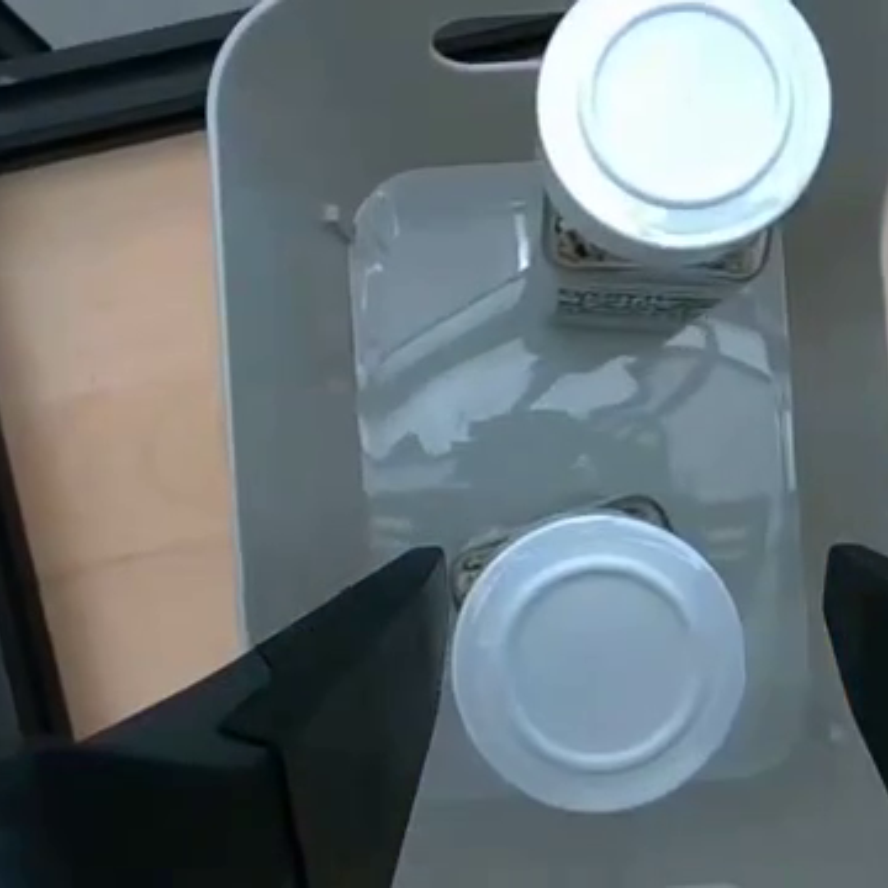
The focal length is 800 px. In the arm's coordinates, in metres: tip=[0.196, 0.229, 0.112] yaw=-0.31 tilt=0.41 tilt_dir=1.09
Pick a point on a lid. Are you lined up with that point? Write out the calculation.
Lid: at (600, 637)
Going straight down, the gripper lands at: (621, 587)
Error right in the image ≈ -0.003 m
Error up in the image ≈ -0.006 m
Image right, in the arm's axes = (cos(yaw), sin(yaw)) = (cos(-0.31), sin(-0.31)) = (0.952, -0.305)
Image up, in the arm's axes = (-sin(yaw), cos(yaw)) = (0.305, 0.952)
Move = error right × image right + error up × image up = -0.003 × (0.952, -0.305) + (-0.006) × (0.305, 0.952) = (-0.005, -0.005) m
Target = tip + move = (0.196, 0.229) + (-0.005, -0.005) = (0.191, 0.224) m
Distance to move = √((-0.005)² + (-0.005)²) = 0.007 m
Lined up (within 0.02 m)? 0.007 < 0.02, so yes
